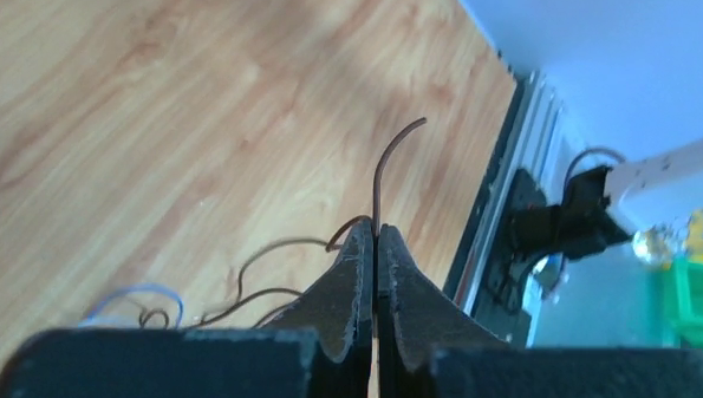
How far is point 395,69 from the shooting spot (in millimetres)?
570

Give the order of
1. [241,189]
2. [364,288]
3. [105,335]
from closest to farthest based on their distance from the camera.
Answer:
[105,335] → [364,288] → [241,189]

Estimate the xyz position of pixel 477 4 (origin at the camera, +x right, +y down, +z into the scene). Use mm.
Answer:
(197, -305, 772)

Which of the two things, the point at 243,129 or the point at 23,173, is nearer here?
the point at 23,173

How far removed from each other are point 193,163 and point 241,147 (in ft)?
0.147

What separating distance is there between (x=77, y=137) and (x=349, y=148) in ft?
0.780

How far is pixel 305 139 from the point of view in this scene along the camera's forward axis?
18.31 inches

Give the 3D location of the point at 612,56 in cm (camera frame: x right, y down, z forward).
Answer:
(39.9, -21.9, 74.6)

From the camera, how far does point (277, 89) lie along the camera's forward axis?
45.4cm

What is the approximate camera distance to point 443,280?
0.553 m

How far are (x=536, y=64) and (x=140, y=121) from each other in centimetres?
65.5

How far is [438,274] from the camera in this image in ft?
1.800

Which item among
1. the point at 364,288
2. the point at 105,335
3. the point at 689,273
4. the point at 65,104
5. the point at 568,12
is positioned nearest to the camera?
the point at 105,335

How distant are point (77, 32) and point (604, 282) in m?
0.786

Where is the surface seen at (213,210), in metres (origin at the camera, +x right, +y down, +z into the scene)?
(-0.104, 0.008, 0.393)

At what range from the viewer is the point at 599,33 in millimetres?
729

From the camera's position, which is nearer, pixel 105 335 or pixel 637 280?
pixel 105 335

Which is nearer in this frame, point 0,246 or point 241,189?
point 0,246

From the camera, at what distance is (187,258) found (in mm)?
373

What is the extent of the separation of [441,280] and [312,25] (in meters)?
0.297

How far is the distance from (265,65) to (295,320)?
0.401m

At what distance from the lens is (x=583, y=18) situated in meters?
0.723

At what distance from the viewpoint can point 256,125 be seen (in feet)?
1.425
